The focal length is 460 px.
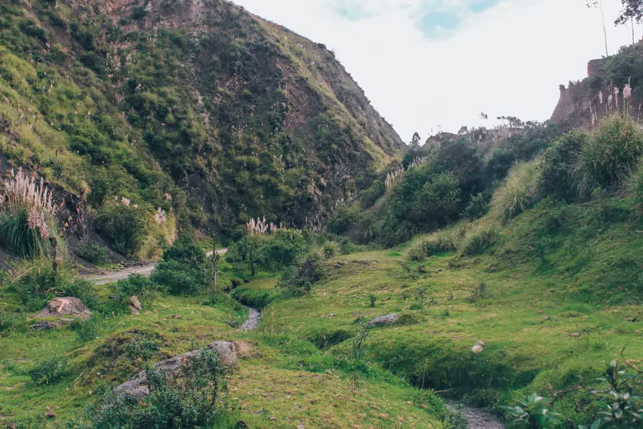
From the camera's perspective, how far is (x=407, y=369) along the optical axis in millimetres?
11867

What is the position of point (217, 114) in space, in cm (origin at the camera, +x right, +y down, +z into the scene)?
(-1363, -1318, 6028)

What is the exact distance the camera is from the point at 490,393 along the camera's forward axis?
1021 cm

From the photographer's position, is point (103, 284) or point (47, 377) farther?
point (103, 284)

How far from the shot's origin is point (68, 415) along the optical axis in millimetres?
8625

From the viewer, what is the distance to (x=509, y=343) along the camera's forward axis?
1107 centimetres

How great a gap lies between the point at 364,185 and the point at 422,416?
55.0m

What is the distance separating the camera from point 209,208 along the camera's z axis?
2063 inches

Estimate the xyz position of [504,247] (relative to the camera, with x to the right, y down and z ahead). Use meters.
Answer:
(7.43, 1.33, 18.66)

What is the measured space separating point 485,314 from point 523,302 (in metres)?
1.35

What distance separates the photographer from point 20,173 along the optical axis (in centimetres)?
2147

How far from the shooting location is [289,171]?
58812mm

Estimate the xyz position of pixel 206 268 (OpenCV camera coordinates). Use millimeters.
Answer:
(-6877, 3223, 27422)

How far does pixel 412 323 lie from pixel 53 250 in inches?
659

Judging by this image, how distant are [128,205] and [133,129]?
59.2 feet

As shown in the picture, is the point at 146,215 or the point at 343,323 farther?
the point at 146,215

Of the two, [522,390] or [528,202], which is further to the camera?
[528,202]

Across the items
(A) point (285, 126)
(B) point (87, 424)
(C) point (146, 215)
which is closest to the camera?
(B) point (87, 424)

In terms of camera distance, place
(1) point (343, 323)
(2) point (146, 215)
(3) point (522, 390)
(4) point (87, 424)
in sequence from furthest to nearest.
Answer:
(2) point (146, 215)
(1) point (343, 323)
(3) point (522, 390)
(4) point (87, 424)

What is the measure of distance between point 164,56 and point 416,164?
37508 millimetres

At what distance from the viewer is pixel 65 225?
94.8ft

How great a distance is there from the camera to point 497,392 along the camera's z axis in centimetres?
1011

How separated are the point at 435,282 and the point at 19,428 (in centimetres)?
1442
